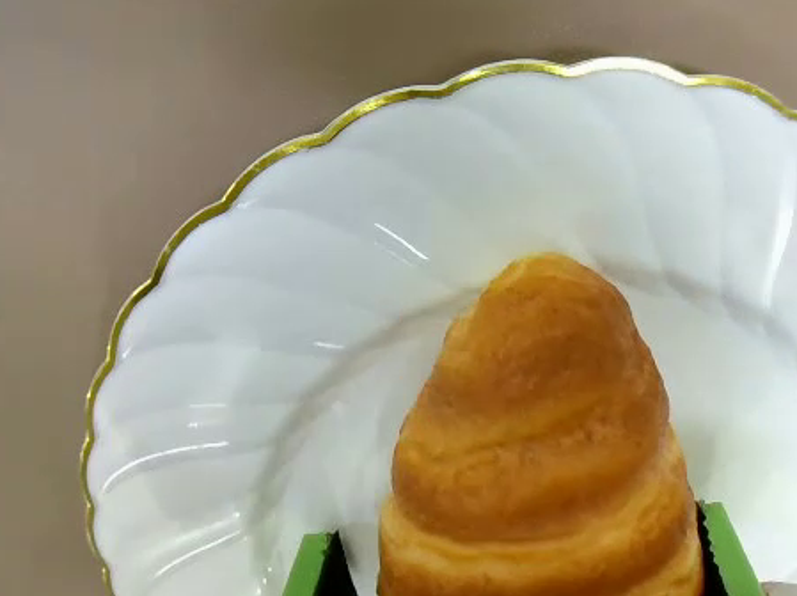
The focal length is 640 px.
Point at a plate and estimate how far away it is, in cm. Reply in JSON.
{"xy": [247, 369], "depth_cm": 11.7}
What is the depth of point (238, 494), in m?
0.13
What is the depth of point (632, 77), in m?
0.09
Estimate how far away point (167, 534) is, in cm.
13.5
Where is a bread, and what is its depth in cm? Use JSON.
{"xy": [535, 527], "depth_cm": 10.4}
